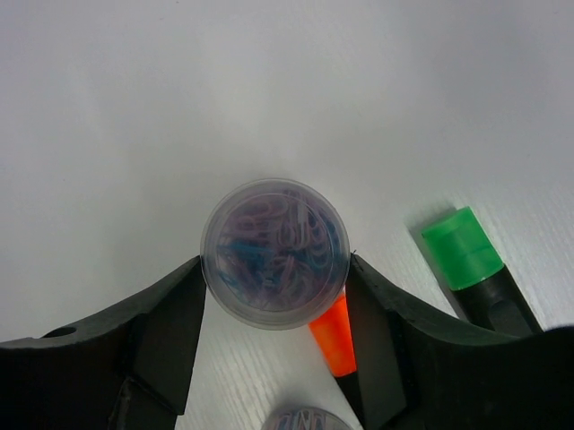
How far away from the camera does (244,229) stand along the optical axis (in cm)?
13.6

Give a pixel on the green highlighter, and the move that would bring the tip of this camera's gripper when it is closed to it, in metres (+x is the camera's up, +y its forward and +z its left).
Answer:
[462,250], offset (0.004, 0.013, -0.085)

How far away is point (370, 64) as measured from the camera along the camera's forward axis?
0.601 ft

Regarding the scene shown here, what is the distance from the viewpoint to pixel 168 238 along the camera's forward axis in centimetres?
19.8

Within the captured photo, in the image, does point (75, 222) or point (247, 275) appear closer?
point (247, 275)

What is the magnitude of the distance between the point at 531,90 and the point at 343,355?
15.7 centimetres

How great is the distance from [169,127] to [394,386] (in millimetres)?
176

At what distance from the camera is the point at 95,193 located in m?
0.206

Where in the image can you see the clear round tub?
(274,253)

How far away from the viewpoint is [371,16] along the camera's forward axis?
0.603 ft

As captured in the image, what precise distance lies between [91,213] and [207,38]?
0.398ft

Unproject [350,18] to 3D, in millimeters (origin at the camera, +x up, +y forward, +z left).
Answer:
(105, 186, -32)

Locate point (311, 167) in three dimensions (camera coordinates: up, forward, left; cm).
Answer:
(2.6, 18.6, -1.2)

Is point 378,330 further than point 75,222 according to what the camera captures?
No

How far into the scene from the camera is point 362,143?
0.183 metres

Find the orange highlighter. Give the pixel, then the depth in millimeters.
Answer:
[334,336], 168 millimeters

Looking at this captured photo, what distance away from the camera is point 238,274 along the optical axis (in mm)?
135

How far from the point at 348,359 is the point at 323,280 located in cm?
5.5

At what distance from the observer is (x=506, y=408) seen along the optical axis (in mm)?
42

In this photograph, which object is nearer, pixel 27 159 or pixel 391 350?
pixel 391 350
